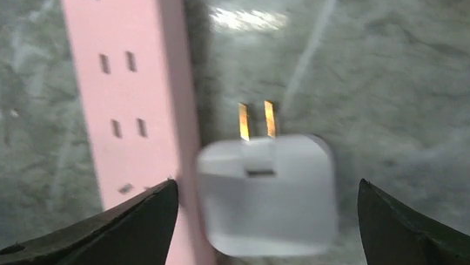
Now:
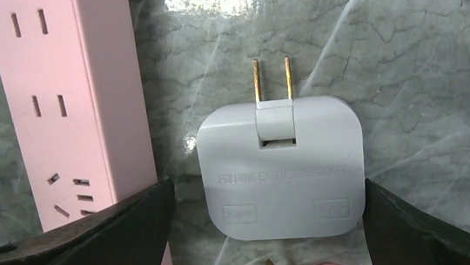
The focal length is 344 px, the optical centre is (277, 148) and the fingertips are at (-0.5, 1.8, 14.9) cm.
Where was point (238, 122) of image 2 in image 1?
[227, 156]
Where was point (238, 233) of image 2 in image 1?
[227, 248]
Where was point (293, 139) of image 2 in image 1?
[274, 171]
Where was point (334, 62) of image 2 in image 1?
[300, 99]
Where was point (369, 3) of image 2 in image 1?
[326, 49]
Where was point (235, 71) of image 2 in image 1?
[218, 109]
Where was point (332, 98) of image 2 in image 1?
[304, 136]
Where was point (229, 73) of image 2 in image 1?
[212, 111]
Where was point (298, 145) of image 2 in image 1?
[278, 176]
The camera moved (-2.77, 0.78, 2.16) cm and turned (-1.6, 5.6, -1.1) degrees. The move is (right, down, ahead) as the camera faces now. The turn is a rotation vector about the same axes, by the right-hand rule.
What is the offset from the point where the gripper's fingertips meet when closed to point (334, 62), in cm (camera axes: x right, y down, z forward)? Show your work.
Same point in image 1: (300, 99)
Lens distortion: small
Without the rotation = (300, 99) rotated by (1.6, -5.6, 1.1) degrees = (267, 89)
Disparity in x = 267 - 334 = -67 px
Pixels from centre = 267 - 277 = -10 px
Depth = (focal length · move right - pixels from centre · move ahead) / disparity = (344 · (-2.77) - (-10) · 2.16) / (-67) = (-952.88 - (-21.6)) / (-67) = -931.28 / (-67) = 13.9 cm
Right of the camera = (x - centre x) · depth / focal length = (334 - 277) · 13.9 / 344 = 2.3 cm
Down from the camera = (y - centre y) · depth / focal length = (62 - 148) · 13.9 / 344 = -3.5 cm
From the fingertips = (right, down, depth) - fingertips = (2.3, -3.5, 13.9) - (-0.5, 1.8, 14.9) = (2.8, -5.3, -1.0) cm
Is that point where the fingertips would close? no
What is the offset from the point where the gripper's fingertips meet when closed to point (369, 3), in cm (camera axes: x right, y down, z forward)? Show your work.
Same point in image 1: (326, 49)
Lens distortion: small
Without the rotation = (326, 49) rotated by (1.6, -5.6, 1.1) degrees = (294, 40)
Disparity in x = 294 - 369 = -75 px
Pixels from centre = 294 - 277 = 17 px
Depth = (focal length · move right - pixels from centre · move ahead) / disparity = (344 · (-2.77) - 17 · 2.16) / (-75) = (-952.88 - 36.72) / (-75) = -989.6 / (-75) = 13.2 cm
Right of the camera = (x - centre x) · depth / focal length = (369 - 277) · 13.2 / 344 = 3.5 cm
Down from the camera = (y - centre y) · depth / focal length = (3 - 148) · 13.2 / 344 = -5.6 cm
From the fingertips = (right, down, depth) - fingertips = (3.5, -5.6, 13.2) - (-0.5, 1.8, 14.9) = (4.0, -7.4, -1.7) cm
Is that point where the fingertips would close? no
